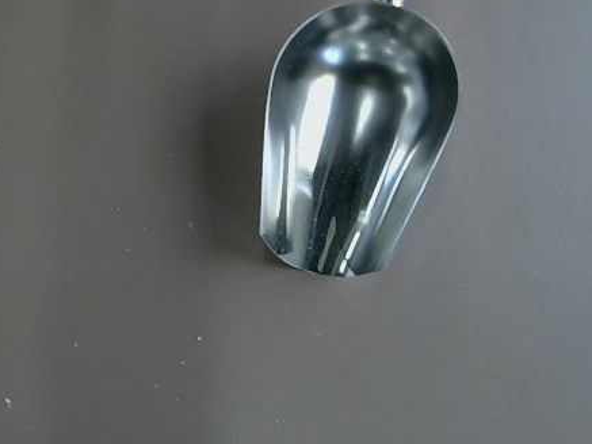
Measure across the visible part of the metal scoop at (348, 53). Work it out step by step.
True size ≈ 8.9 cm
Endpoints: (281, 49), (454, 61)
Apparent size = √((454 − 281)² + (61 − 49)²) = 173 px
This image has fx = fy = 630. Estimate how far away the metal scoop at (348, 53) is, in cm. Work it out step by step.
Depth = focal length × true size / apparent size = 630 × 8.9 / 173 = 32.4 cm
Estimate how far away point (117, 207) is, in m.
0.365
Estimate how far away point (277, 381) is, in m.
0.345
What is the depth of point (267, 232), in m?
0.335
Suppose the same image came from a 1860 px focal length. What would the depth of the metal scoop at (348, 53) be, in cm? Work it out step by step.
Depth = focal length × true size / apparent size = 1860 × 8.9 / 173 = 95.7 cm
